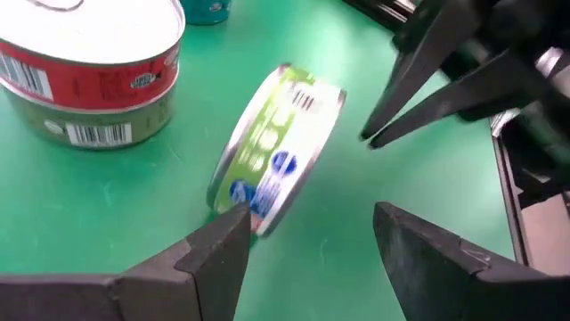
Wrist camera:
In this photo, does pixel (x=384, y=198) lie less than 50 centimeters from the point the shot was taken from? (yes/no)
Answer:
yes
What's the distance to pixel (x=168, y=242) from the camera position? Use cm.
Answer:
around 14.6 centimeters
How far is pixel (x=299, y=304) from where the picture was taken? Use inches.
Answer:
around 6.0 inches
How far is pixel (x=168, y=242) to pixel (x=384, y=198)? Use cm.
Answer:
around 15.5 centimeters
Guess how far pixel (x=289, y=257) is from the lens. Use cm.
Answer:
around 16.7 centimeters
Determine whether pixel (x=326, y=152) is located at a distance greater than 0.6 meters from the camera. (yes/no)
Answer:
no
